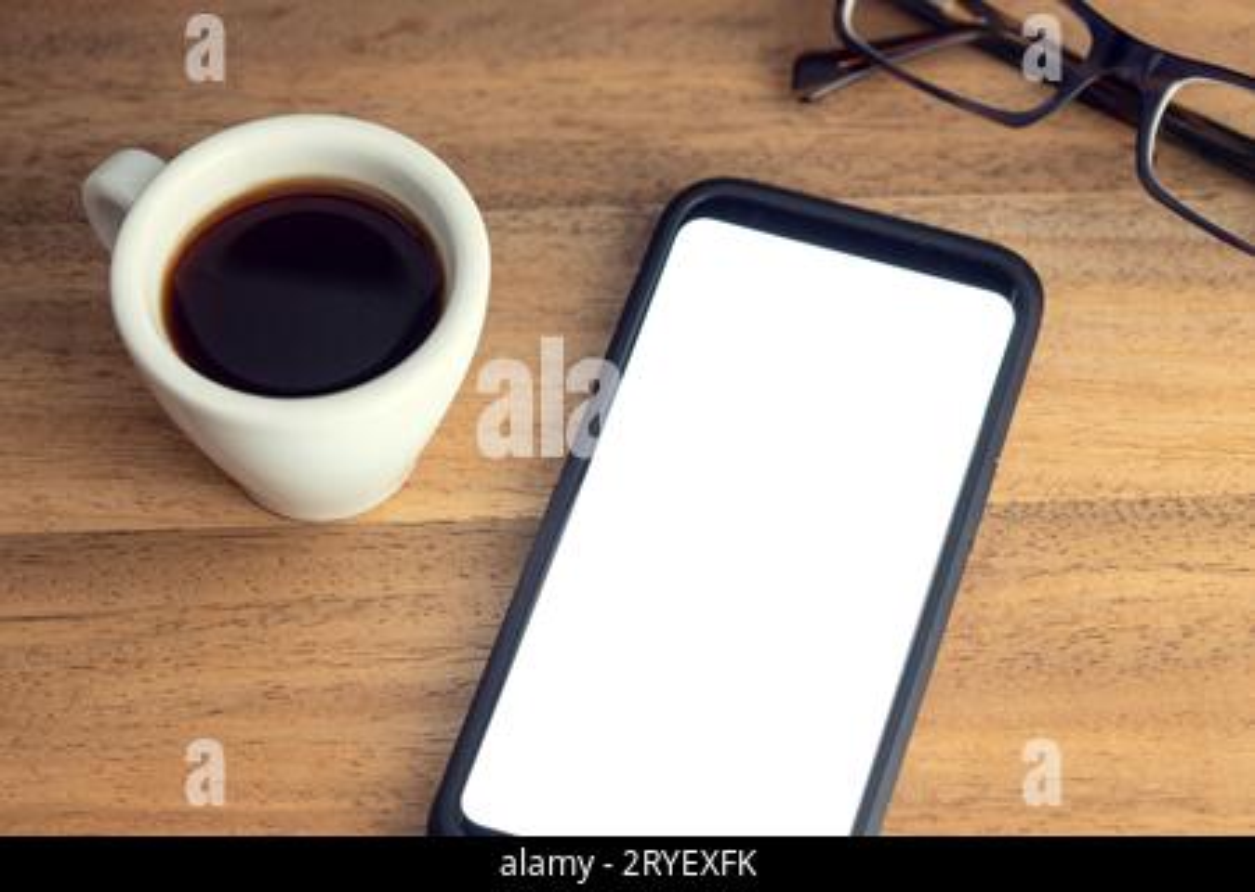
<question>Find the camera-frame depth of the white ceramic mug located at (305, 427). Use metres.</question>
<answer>Depth: 0.504 metres.</answer>
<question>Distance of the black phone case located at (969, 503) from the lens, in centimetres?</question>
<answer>Roughly 55.4 centimetres from the viewpoint.</answer>
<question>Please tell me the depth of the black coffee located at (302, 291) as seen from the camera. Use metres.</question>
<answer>It's 0.532 metres away.</answer>
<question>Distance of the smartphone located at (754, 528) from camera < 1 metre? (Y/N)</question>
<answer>Y.</answer>
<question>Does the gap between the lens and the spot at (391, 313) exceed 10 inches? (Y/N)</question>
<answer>Y.</answer>
